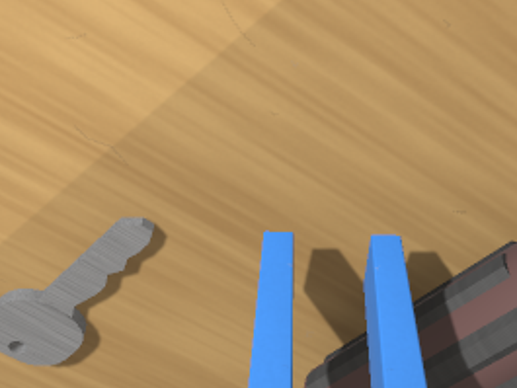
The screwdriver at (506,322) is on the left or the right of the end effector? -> Right.
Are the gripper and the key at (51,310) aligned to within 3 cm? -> No.
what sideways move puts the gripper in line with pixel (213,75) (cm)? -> Left 2.0 cm.
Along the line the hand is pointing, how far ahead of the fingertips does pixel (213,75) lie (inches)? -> Approximately 0.5 in.
